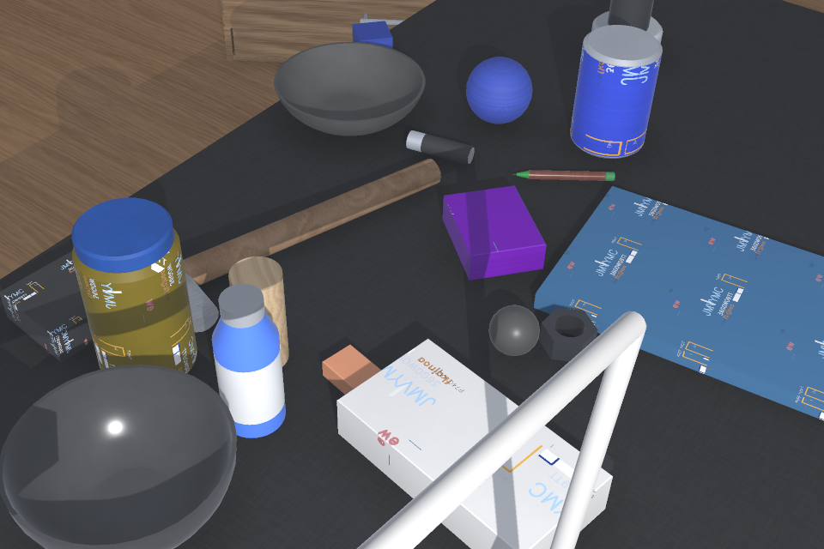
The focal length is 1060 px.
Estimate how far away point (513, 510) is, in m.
0.687
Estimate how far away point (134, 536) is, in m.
0.706
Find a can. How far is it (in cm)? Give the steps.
Pixel: (614, 90)
Edge pixels: (600, 157), (626, 26)
Span in the image = √((626 − 600)² + (157 − 26)²) = 134 px
Physical span ≈ 12.6 cm
Depth = focal length × physical span / span in the image = 1060 × 12.6 / 134 = 99.7 cm
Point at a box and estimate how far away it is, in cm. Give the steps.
Pixel: (493, 232)
Edge pixels: (451, 238), (535, 225)
Span in the image = √((535 − 451)² + (238 − 225)²) = 85 px
Physical span ≈ 7.3 cm
Depth = focal length × physical span / span in the image = 1060 × 7.3 / 85 = 91.0 cm
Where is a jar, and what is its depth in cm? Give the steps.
Pixel: (134, 285)
Edge pixels: (117, 198), (144, 363)
Span in the image = √((144 − 117)² + (363 − 198)²) = 167 px
Physical span ≈ 12.1 cm
Depth = focal length × physical span / span in the image = 1060 × 12.1 / 167 = 76.8 cm
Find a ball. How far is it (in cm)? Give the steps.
Pixel: (514, 330)
Edge pixels: (489, 330), (539, 330)
Span in the image = 539 − 489 = 50 px
Physical span ≈ 3.8 cm
Depth = focal length × physical span / span in the image = 1060 × 3.8 / 50 = 80.6 cm
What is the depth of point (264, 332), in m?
0.723
